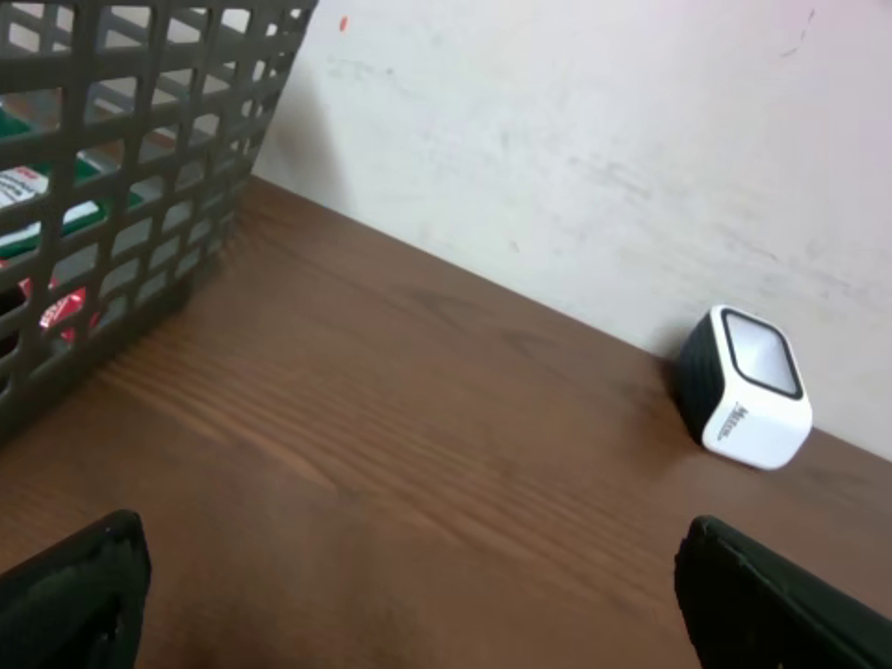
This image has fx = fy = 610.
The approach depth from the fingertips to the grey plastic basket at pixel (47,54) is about ten centimetres.
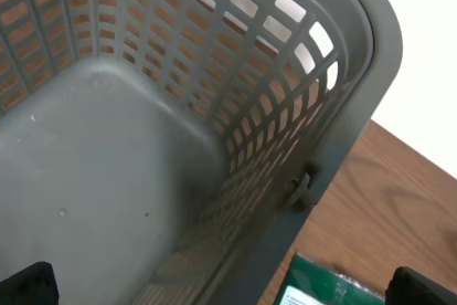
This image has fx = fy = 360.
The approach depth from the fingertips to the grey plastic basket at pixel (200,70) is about thirty-two centimetres.
